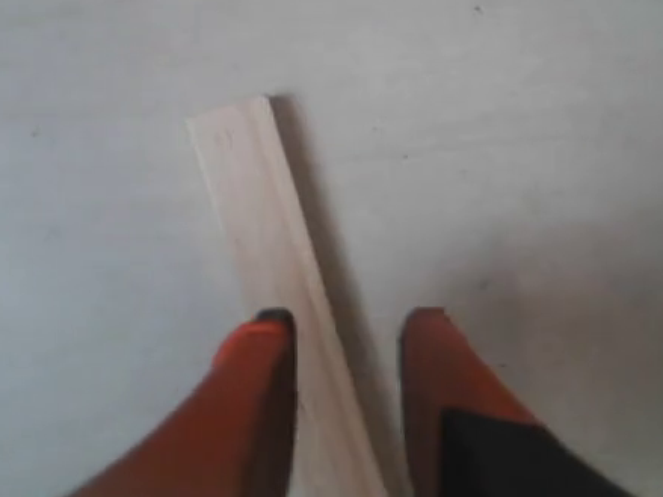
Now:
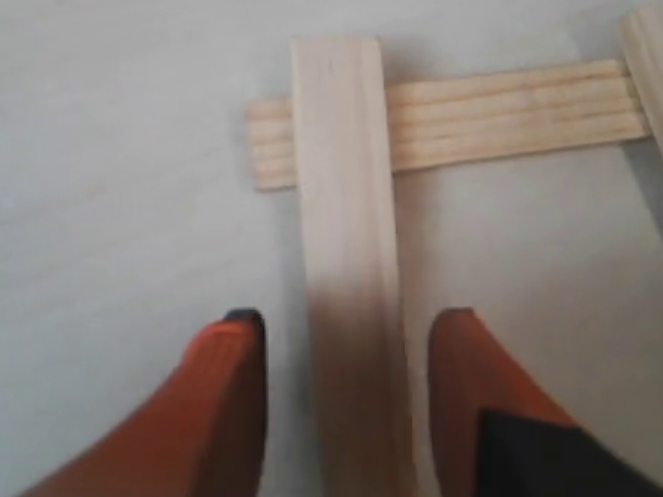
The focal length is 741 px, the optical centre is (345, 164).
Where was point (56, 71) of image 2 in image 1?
out of view
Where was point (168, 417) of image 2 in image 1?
on the gripper
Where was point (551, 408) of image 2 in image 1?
on the gripper
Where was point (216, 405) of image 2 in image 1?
on the gripper
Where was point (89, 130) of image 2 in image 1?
out of view
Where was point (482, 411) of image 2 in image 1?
on the gripper
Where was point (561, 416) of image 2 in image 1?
on the gripper
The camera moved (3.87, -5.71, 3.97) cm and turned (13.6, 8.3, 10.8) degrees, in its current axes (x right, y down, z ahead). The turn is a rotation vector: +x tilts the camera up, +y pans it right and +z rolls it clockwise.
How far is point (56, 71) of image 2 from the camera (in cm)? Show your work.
Same point in image 1: out of view, so can't triangulate
Depth: about 14.3 cm
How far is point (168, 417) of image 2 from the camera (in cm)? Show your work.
Same point in image 1: it moves with the camera, so can't triangulate
Depth: about 8.3 cm
